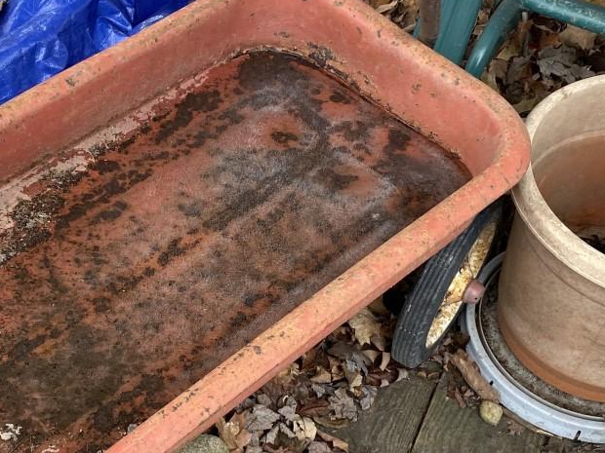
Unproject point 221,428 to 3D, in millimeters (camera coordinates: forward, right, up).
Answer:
(2395, -231, -571)

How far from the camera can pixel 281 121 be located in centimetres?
258

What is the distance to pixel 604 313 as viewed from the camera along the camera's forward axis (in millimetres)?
2157

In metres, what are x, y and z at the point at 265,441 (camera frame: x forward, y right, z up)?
(2.42, -0.11, -0.61)

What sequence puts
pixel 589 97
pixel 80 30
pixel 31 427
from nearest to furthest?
pixel 31 427 < pixel 589 97 < pixel 80 30

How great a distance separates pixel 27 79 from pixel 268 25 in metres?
0.89

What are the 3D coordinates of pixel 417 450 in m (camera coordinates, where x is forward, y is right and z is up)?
(2.48, 0.32, -0.64)

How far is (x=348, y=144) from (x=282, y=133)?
7.6 inches

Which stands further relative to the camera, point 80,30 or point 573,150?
point 80,30

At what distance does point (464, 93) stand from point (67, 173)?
1.06 metres

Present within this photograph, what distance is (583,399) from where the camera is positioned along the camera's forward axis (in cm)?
252

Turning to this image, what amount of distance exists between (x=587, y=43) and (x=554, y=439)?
151 cm

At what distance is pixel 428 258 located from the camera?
214cm

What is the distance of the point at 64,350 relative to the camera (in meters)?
2.00

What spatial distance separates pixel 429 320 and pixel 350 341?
343 mm

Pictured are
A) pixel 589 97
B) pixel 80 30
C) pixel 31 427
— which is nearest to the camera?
pixel 31 427

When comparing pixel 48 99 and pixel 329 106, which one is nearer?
pixel 48 99

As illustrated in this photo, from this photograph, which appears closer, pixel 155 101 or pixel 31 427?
pixel 31 427

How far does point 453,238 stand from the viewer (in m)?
2.12

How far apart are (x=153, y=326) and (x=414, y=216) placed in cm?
76

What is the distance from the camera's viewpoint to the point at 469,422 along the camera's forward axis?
2.55 m

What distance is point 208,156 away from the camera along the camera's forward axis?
247 cm

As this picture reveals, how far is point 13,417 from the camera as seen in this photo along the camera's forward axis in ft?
6.09
